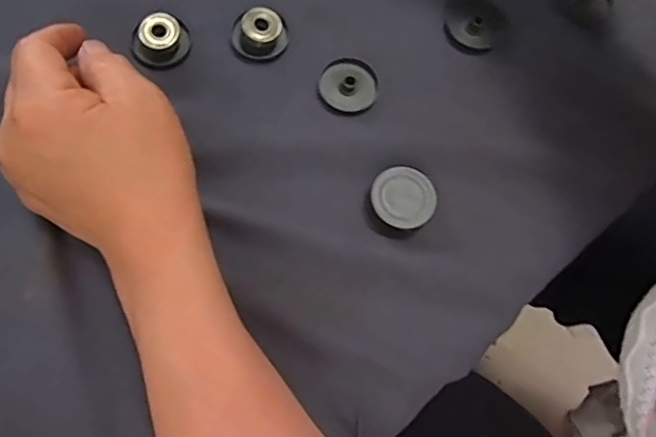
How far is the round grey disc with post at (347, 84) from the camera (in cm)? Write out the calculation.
Endpoints: (317, 87), (378, 87)
Real span ≈ 3.3 cm
Apparent span = 378 - 317 = 61 px
Focal length ≈ 570 px
Depth = focal length · real span / apparent span = 570 · 3.3 / 61 = 30.8 cm
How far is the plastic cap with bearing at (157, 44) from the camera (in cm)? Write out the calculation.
Endpoints: (131, 42), (190, 42)
Real span ≈ 3.2 cm
Apparent span = 190 - 131 = 59 px
Depth = focal length · real span / apparent span = 570 · 3.2 / 59 = 30.9 cm
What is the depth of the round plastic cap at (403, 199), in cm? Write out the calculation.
Endpoints: (368, 199), (438, 199)
Real span ≈ 3.5 cm
Apparent span = 438 - 368 = 70 px
Depth = focal length · real span / apparent span = 570 · 3.5 / 70 = 28.5 cm
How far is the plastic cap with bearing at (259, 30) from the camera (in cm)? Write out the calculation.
Endpoints: (231, 38), (288, 38)
Real span ≈ 3.2 cm
Apparent span = 288 - 231 = 57 px
Depth = focal length · real span / apparent span = 570 · 3.2 / 57 = 32.0 cm
